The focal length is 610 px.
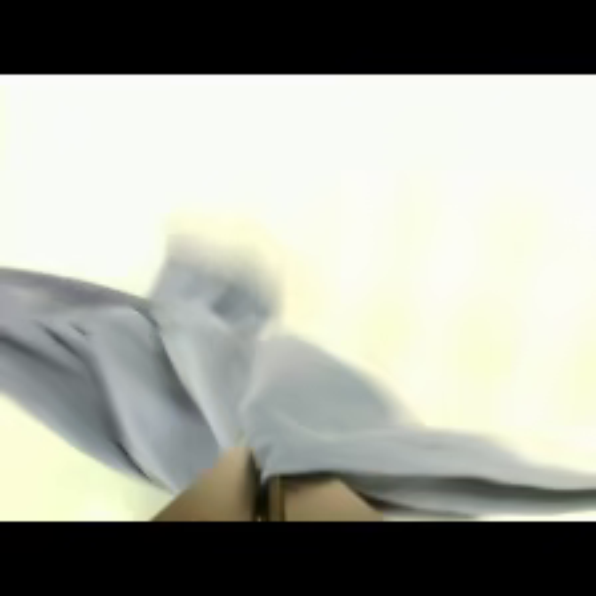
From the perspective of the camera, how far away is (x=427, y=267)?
1.582ft

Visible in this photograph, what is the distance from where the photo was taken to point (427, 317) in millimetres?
476

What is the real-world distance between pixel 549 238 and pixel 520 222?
0.078 feet

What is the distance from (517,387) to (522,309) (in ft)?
0.183

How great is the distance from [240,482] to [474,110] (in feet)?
1.344

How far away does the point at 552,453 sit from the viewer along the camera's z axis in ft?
1.347

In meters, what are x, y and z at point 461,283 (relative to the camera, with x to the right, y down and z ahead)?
(0.155, -0.037, 0.466)

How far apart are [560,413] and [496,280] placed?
0.343 ft

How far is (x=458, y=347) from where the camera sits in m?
0.459

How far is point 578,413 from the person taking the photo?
40.8 centimetres

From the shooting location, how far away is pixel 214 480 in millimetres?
153

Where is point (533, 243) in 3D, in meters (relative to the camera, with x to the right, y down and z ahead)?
(0.197, -0.063, 0.438)

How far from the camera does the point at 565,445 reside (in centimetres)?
40.8

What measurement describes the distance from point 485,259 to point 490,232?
20 mm

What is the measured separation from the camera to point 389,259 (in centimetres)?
49.2

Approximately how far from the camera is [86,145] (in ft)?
1.641

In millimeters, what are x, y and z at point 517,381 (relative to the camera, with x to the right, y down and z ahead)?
(183, 36, 433)

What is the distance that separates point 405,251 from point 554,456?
0.187m
